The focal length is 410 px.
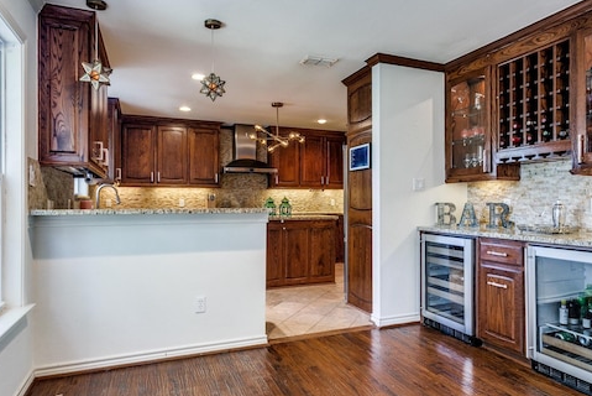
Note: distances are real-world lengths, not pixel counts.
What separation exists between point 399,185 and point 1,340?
3.02 m

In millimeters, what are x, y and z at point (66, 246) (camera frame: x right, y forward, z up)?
(-1512, 2811, -322)

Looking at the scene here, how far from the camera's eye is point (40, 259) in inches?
109

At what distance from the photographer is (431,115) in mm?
3867

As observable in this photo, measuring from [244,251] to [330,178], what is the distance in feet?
13.9

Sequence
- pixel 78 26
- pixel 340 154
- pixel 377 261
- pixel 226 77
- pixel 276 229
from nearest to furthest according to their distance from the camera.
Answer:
pixel 78 26
pixel 377 261
pixel 226 77
pixel 276 229
pixel 340 154

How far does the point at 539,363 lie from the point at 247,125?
5331 mm

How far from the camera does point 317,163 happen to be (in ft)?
23.6

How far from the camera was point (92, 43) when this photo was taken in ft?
9.60

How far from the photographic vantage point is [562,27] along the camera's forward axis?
2744 millimetres

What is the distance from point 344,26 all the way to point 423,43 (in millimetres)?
779

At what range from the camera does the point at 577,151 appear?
2.62 m

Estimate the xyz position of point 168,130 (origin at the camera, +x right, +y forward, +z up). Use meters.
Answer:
(-1.94, 6.41, 1.03)

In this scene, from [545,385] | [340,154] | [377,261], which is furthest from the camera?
[340,154]

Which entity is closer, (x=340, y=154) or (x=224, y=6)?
(x=224, y=6)

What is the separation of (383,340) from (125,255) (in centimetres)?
208

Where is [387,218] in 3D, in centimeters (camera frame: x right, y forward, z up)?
(83, 368, -18)

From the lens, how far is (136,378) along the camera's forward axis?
107 inches

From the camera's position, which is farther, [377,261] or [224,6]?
[377,261]

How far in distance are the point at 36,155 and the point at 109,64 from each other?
1.51 m

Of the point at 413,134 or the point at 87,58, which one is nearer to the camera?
the point at 87,58

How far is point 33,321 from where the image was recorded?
2.72 meters

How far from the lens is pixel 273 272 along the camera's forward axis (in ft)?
18.1
